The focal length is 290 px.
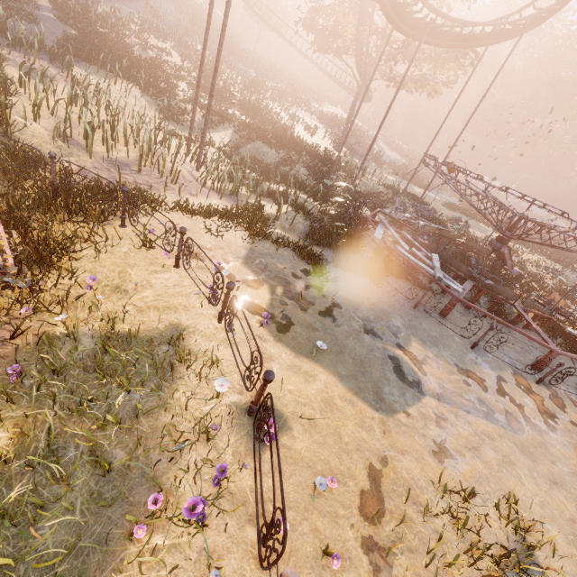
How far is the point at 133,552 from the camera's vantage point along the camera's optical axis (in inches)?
111

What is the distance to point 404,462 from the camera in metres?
4.71

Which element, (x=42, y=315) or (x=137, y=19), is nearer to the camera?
(x=42, y=315)

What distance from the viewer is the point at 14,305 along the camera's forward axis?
476cm

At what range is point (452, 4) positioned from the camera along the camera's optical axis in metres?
48.9

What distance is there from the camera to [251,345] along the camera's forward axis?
5.55 metres

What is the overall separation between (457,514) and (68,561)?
15.2 feet

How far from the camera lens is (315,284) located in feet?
27.9

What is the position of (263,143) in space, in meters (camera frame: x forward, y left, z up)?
(19.72, 1.69, 9.89)

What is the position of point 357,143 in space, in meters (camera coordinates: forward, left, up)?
(39.22, -9.38, 19.67)

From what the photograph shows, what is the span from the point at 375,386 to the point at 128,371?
14.9 feet

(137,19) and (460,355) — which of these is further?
(137,19)

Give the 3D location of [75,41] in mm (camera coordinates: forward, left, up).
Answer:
(17016, 12576, 14596)

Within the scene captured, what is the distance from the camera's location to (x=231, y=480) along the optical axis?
11.7ft

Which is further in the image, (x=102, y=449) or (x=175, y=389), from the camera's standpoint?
(x=175, y=389)

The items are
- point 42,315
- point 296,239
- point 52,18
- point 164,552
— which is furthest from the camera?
point 52,18

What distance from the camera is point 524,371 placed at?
8.51 meters

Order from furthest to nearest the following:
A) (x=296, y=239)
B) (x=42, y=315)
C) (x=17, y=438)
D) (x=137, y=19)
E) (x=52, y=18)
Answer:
(x=137, y=19)
(x=52, y=18)
(x=296, y=239)
(x=42, y=315)
(x=17, y=438)

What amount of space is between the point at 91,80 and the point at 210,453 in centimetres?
2038

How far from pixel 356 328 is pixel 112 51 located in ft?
78.8

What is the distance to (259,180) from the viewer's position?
14.3 meters

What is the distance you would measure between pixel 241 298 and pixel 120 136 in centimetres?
971

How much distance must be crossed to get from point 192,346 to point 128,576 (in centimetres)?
288
